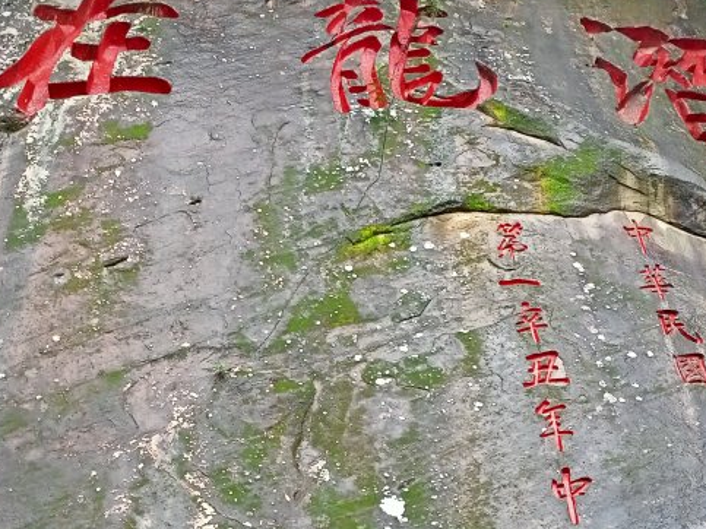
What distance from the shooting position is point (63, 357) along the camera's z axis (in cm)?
461

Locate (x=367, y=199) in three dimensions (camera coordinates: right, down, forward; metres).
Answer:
(0.06, -0.31, 5.36)

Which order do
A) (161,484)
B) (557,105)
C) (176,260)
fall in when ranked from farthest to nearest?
(557,105)
(176,260)
(161,484)

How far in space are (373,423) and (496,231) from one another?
1251 millimetres

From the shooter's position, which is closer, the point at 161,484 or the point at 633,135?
the point at 161,484

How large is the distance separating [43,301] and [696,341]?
2.88 m

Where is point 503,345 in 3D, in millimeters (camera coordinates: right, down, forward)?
(639, 351, 4804)

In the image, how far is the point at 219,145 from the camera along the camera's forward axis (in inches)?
219

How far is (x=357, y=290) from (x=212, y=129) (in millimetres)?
1270

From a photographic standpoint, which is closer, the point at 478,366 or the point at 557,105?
the point at 478,366

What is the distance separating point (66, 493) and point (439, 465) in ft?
4.81

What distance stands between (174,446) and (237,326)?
0.67 m

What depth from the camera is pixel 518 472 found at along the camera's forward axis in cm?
440

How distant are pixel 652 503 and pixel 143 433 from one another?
6.63 feet

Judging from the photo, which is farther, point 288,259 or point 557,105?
point 557,105

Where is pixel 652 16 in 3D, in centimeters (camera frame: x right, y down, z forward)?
(183, -151, 716)

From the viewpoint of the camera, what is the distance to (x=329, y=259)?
201 inches

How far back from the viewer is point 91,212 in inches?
204

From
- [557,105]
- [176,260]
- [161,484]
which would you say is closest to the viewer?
[161,484]

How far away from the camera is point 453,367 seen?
4704mm

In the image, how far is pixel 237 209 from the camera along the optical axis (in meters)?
5.27

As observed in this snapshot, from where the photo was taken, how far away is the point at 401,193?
5400 mm

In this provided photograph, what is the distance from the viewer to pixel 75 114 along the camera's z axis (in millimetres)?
5615
